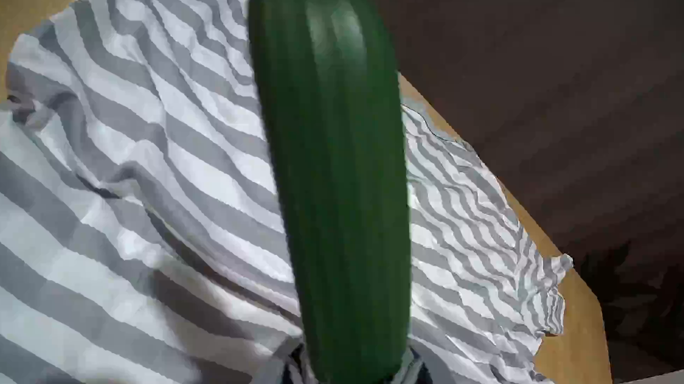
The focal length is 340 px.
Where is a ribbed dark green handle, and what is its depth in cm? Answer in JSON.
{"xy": [321, 46], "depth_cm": 5.8}
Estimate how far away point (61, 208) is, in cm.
13.3
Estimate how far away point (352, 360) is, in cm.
8.7
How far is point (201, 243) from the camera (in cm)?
18.6
